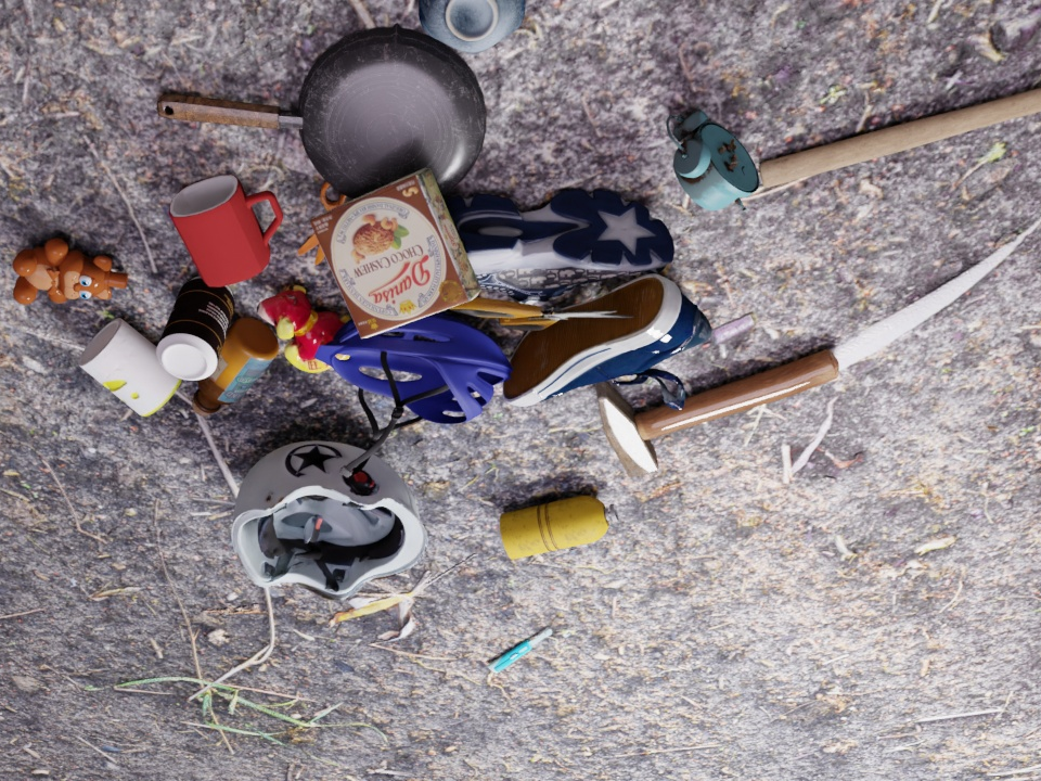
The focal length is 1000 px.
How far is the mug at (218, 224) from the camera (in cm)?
112.9
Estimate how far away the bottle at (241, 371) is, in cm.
128.7
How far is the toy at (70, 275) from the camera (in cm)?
120.4
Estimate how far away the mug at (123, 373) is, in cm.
128.2
